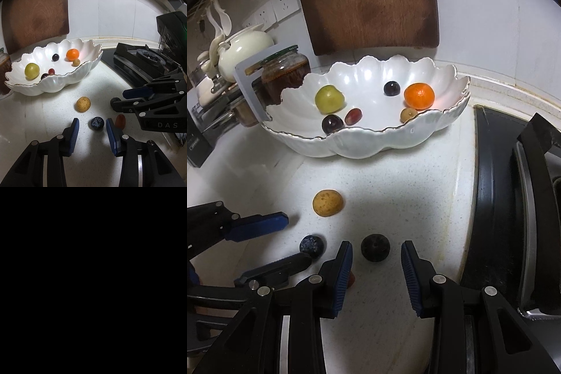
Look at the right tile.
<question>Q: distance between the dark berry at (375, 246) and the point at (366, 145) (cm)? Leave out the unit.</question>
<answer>8.1</answer>
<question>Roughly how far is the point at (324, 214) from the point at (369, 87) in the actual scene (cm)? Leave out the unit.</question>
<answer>26.5</answer>
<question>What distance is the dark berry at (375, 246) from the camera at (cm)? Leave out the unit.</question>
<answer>12.7</answer>
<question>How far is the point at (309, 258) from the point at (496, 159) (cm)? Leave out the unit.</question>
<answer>21.5</answer>
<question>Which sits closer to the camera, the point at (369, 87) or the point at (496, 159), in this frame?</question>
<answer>point at (496, 159)</answer>
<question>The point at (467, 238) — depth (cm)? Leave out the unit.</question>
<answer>13.0</answer>
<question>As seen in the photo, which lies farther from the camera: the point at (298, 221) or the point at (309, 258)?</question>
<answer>point at (298, 221)</answer>
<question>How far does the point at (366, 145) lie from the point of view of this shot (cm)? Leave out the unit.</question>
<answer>14.5</answer>
